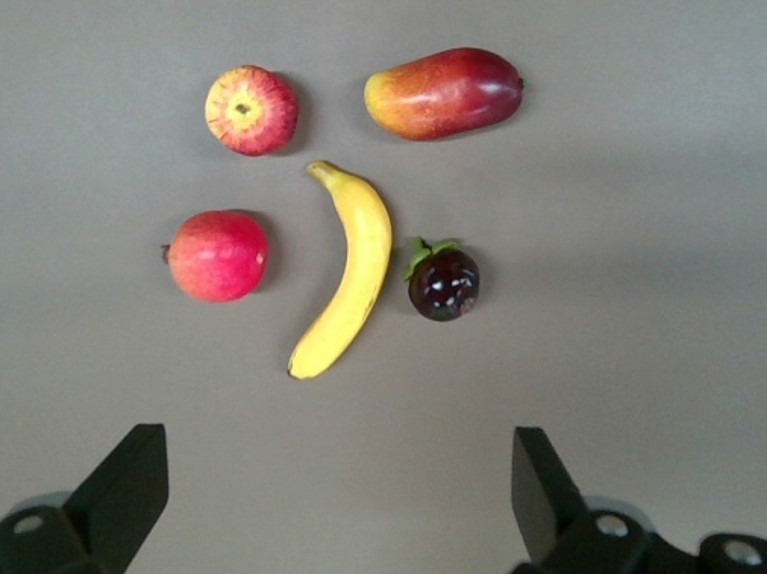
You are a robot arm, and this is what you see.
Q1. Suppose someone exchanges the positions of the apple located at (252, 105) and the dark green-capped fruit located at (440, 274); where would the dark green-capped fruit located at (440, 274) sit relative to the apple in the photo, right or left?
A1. left

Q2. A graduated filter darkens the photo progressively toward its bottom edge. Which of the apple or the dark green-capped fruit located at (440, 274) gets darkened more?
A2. the dark green-capped fruit

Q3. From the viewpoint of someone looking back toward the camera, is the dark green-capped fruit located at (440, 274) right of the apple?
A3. no

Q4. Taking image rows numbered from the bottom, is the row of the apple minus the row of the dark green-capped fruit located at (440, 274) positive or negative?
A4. positive

